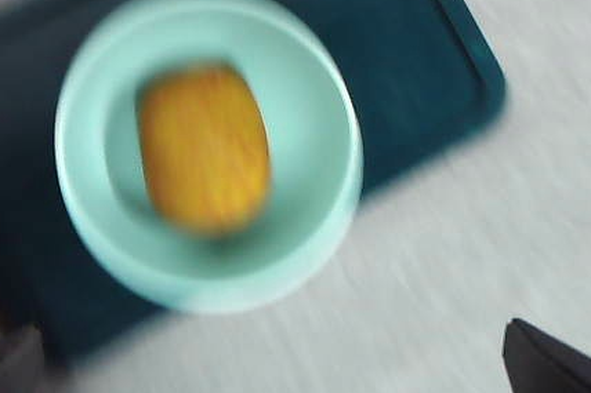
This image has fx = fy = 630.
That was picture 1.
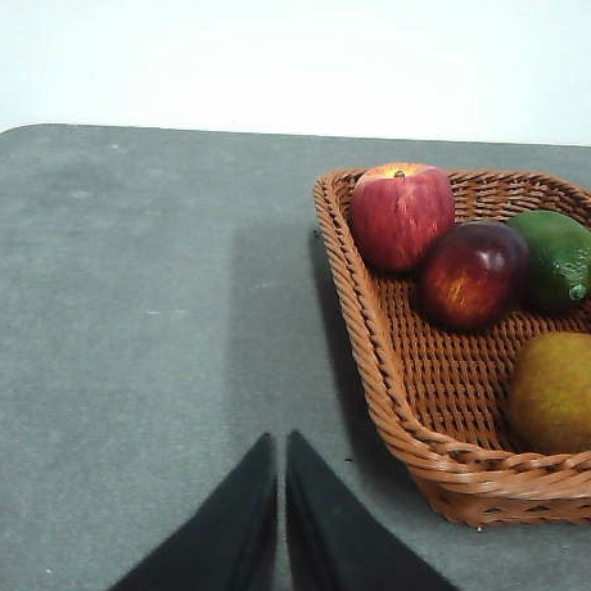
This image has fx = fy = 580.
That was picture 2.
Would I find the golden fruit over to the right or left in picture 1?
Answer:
left
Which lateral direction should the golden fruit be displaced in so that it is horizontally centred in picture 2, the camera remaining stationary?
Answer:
left
